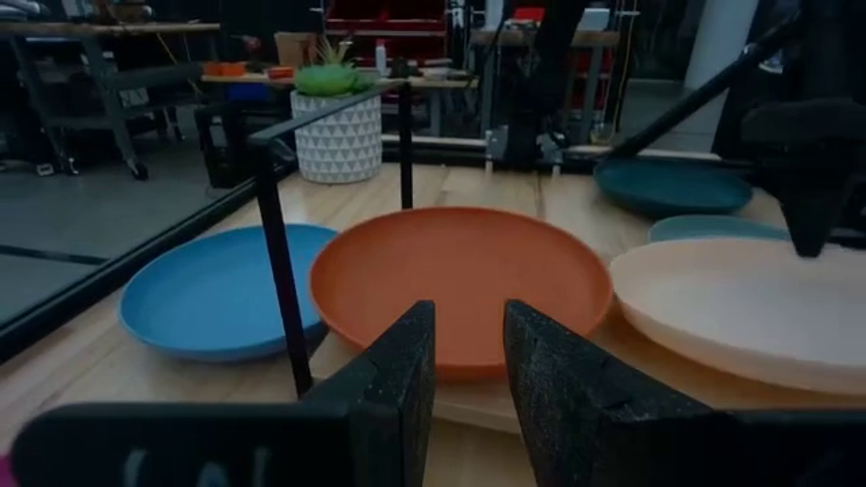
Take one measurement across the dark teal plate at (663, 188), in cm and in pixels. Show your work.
True span ≈ 20.8 cm
Opposite edges: (601, 189), (751, 189)
Span in pixels = 751 - 601 = 150 px
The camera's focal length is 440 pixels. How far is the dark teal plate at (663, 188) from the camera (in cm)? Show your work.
Depth = focal length · true span / span in pixels = 440 · 20.8 / 150 = 61.0 cm
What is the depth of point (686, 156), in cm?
75.5
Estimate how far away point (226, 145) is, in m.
2.93
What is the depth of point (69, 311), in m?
0.36
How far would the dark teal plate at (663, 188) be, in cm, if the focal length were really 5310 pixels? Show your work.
Depth = focal length · true span / span in pixels = 5310 · 20.8 / 150 = 736.3 cm
